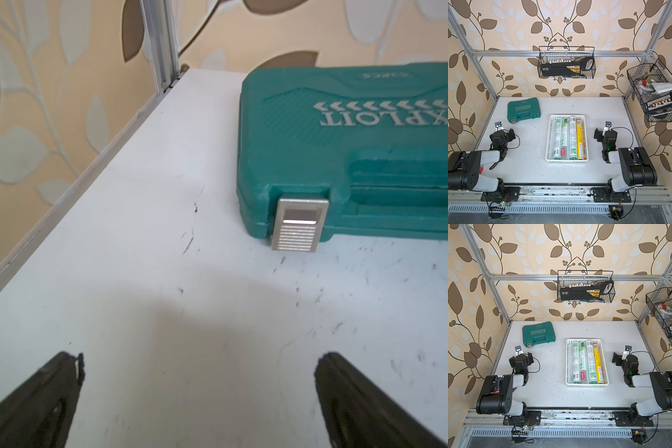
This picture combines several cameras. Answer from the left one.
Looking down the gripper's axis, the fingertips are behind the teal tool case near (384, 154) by 12cm.
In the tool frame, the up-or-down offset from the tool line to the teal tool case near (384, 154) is 5cm up.
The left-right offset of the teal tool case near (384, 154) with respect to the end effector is 13cm to the right.
